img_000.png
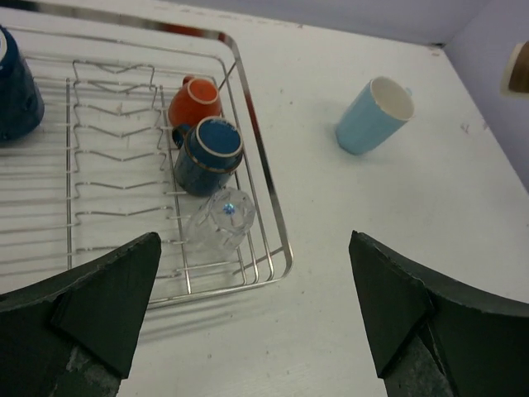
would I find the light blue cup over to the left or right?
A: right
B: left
A
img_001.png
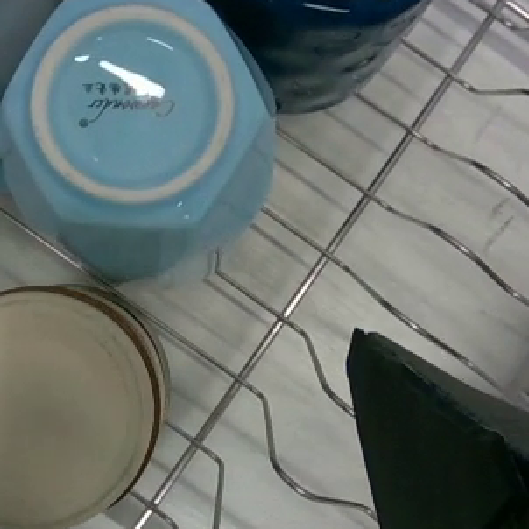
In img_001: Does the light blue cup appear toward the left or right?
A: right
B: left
B
